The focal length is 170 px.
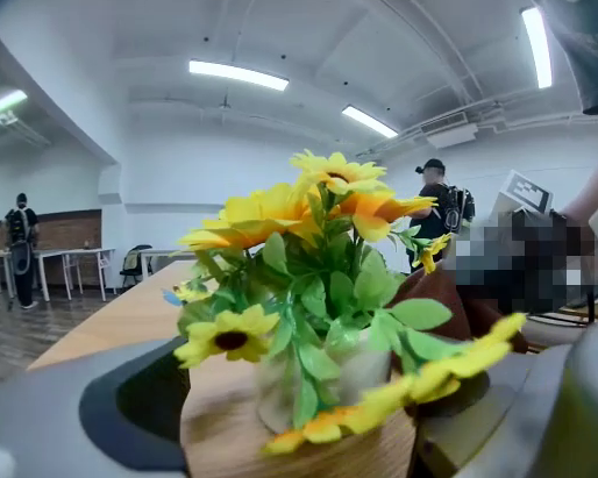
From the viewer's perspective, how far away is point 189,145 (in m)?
2.598

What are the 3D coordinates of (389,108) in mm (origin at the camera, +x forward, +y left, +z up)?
(2737, -1695, 2529)

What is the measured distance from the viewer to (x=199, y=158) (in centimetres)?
270.3

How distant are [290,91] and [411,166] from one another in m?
3.151

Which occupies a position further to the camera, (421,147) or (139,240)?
(421,147)

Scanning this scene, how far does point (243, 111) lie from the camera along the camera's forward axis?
268.9 centimetres

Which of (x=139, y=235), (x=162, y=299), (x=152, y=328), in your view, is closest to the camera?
(x=152, y=328)

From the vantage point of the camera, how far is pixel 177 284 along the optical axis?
0.403 m

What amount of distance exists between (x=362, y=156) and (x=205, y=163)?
11.799ft

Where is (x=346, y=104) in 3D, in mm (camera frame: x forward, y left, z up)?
(2661, -816, 2410)

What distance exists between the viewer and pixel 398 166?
155.89 inches

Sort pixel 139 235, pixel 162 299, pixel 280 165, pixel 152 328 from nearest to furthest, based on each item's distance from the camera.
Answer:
pixel 152 328
pixel 162 299
pixel 139 235
pixel 280 165

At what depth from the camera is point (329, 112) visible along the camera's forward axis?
9.550ft

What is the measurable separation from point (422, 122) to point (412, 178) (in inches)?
55.94

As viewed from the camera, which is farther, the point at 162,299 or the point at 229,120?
the point at 229,120

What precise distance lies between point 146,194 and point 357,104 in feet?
13.108

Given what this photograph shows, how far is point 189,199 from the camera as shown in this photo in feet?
8.824

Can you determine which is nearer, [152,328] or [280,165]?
[152,328]

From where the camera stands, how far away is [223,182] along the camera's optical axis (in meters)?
2.916

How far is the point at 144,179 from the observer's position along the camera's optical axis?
2.325 m

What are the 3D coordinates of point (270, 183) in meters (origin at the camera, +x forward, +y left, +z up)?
(3.270, 0.542, 1.070)

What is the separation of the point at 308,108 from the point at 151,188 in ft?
10.018

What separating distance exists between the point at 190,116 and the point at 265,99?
1380 millimetres
